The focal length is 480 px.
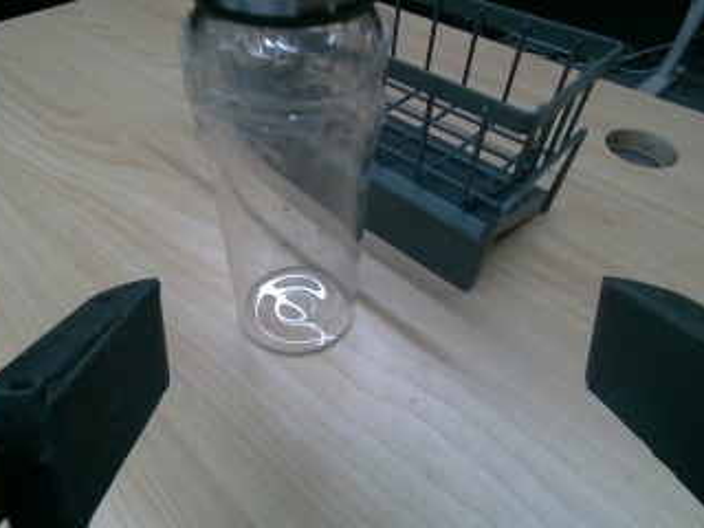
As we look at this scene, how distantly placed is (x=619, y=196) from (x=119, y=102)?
1.215 ft

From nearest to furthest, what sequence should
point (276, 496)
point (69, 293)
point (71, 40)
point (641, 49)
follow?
point (276, 496)
point (69, 293)
point (71, 40)
point (641, 49)

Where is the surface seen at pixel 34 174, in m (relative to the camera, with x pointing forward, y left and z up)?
(0.304, 0.210, 0.059)

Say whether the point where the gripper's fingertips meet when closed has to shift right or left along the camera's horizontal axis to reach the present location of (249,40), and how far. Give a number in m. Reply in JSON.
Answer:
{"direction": "left", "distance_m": 0.030}

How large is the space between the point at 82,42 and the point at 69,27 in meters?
0.04

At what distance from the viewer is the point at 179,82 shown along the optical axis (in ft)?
1.29

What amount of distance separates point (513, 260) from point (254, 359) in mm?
153

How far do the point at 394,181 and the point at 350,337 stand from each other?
0.09m

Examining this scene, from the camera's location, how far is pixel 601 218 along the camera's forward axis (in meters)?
0.30

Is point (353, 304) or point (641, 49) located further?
point (641, 49)

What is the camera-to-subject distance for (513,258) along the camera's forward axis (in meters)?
0.28

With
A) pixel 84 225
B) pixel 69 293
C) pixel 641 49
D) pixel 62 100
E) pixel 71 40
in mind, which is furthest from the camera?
pixel 641 49

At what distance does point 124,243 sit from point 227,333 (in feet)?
0.30

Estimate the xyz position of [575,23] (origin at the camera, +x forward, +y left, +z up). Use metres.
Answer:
(1.974, -0.904, 0.979)

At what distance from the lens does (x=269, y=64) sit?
0.412 feet

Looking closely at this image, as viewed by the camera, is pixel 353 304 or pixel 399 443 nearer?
pixel 399 443

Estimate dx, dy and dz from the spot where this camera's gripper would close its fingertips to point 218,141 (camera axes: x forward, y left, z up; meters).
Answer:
(0.032, 0.044, 0.044)

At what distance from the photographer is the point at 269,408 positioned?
20.6 centimetres

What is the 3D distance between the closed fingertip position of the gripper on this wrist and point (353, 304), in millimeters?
116

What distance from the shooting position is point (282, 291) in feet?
0.63

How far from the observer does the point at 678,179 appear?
0.33 m

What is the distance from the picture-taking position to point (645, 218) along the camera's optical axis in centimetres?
30.4

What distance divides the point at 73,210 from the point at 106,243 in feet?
0.13

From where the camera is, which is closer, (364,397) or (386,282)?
(364,397)

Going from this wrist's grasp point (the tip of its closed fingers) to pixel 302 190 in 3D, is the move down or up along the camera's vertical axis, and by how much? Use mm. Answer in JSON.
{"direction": "up", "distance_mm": 30}

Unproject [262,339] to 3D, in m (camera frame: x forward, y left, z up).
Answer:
(0.222, 0.042, -0.035)

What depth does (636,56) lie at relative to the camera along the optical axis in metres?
1.81
